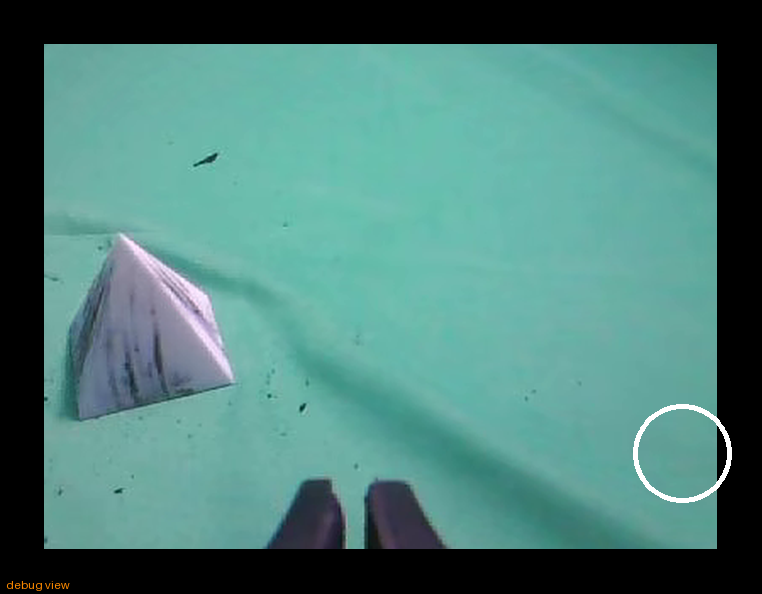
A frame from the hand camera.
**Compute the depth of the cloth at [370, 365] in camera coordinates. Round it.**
32 centimeters

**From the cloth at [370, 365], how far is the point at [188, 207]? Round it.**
13 centimeters

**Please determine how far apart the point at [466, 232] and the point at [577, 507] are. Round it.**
15 centimeters

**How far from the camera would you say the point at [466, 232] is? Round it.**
38 centimeters

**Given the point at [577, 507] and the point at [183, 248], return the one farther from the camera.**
the point at [183, 248]

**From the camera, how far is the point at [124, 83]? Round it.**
47 centimeters

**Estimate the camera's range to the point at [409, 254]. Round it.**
37 centimeters

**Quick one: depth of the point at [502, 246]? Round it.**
37 centimeters

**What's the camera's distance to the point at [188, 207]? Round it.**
39 centimeters

